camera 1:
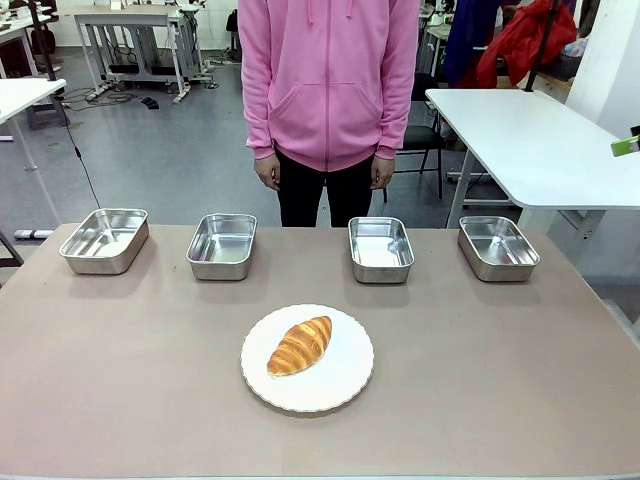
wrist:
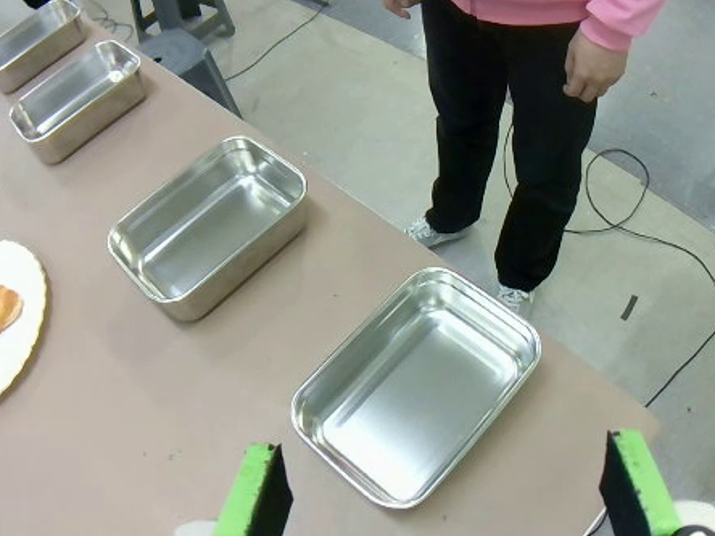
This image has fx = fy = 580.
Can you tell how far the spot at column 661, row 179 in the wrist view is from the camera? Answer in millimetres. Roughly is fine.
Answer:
Approximately 1691 millimetres.
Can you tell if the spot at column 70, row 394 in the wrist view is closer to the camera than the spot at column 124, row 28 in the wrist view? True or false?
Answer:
true
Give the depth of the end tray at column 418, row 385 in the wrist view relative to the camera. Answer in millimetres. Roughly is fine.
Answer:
484 millimetres from the camera.
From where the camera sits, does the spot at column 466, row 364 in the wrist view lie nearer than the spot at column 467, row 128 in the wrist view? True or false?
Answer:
true
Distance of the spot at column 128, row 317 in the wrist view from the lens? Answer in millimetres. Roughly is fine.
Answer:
It's roughly 550 millimetres from the lens.
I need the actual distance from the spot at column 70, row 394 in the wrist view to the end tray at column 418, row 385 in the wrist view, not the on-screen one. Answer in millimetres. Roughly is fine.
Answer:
That's roughly 334 millimetres.
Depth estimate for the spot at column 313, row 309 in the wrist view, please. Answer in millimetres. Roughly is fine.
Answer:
I'd estimate 533 millimetres.
